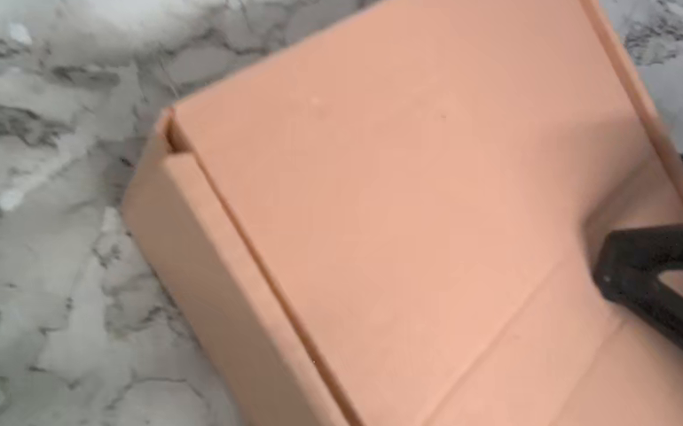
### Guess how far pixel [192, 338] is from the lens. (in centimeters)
It's roughly 14 cm from the lens.

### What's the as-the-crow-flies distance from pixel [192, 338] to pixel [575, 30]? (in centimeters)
Estimated: 13 cm.

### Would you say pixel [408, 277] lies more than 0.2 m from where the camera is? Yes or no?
No

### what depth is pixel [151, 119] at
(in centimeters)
Its depth is about 15 cm.

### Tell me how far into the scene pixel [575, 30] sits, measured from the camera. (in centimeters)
Somewhere near 18 cm.

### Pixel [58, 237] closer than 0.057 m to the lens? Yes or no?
No

